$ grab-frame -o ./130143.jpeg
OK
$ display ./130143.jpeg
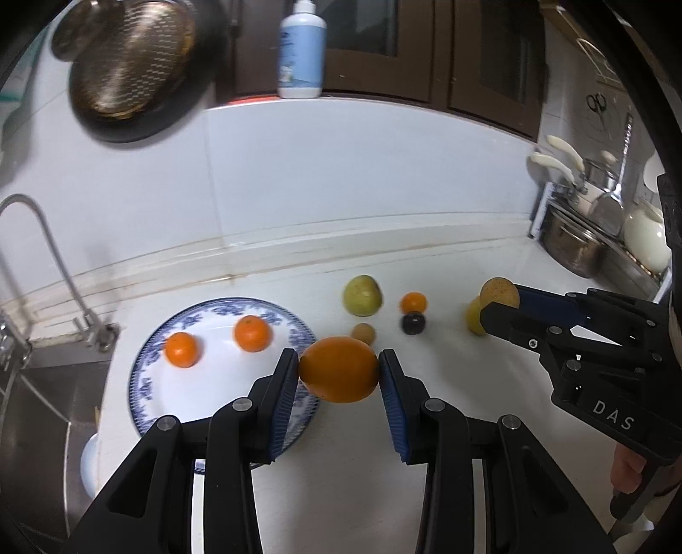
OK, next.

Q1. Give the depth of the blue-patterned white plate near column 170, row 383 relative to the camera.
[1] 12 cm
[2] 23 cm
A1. [2] 23 cm

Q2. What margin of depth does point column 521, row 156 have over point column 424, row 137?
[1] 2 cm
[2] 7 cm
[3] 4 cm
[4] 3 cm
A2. [2] 7 cm

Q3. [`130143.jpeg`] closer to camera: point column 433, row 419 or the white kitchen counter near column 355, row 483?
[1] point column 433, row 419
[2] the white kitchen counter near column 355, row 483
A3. [1] point column 433, row 419

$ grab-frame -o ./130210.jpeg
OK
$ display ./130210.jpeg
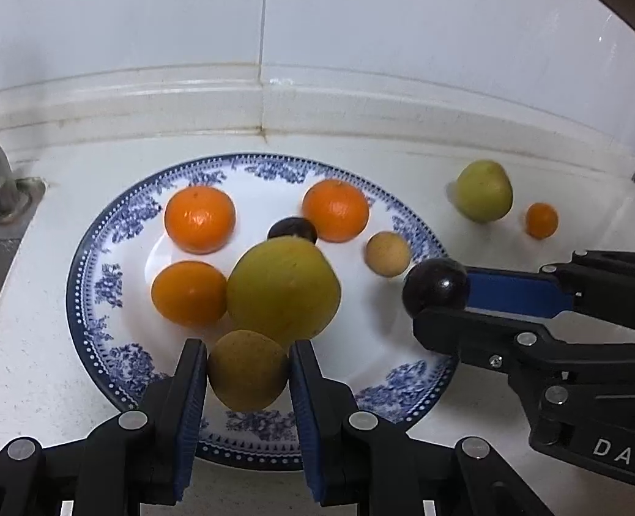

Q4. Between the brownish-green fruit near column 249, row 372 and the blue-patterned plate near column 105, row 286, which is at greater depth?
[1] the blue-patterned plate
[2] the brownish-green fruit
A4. [1] the blue-patterned plate

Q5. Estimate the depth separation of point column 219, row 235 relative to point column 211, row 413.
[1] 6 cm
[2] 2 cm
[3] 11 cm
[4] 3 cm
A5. [1] 6 cm

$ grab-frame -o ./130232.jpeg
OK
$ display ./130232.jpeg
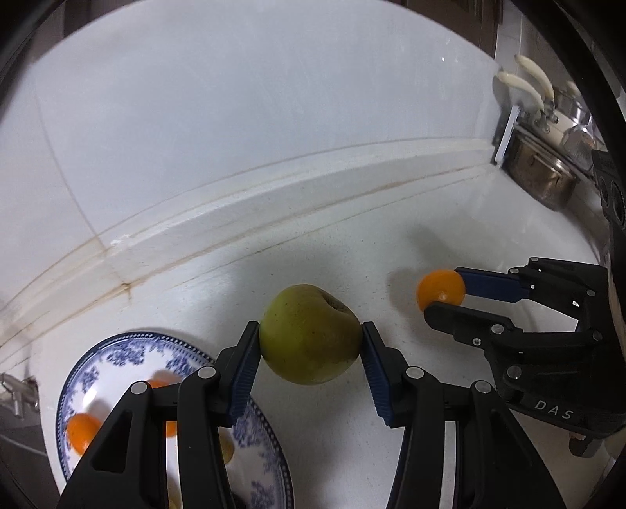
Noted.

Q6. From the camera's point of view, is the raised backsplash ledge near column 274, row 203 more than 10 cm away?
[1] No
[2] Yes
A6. [2] Yes

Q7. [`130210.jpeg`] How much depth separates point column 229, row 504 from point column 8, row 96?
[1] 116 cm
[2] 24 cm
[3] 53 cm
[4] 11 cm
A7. [4] 11 cm

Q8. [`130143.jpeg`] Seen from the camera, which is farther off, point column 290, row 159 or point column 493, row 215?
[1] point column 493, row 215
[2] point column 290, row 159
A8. [1] point column 493, row 215

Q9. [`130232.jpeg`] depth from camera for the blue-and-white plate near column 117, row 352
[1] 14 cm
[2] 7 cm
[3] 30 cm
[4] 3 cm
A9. [1] 14 cm

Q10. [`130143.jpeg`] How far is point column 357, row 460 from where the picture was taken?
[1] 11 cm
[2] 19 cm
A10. [2] 19 cm

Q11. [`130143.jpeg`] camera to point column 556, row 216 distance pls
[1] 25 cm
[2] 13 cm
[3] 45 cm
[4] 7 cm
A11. [3] 45 cm

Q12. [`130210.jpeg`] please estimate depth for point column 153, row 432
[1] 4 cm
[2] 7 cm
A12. [2] 7 cm

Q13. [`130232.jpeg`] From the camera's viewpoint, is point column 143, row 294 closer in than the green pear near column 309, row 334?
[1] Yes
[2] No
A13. [2] No

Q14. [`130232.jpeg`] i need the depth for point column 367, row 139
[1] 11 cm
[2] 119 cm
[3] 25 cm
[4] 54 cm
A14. [3] 25 cm

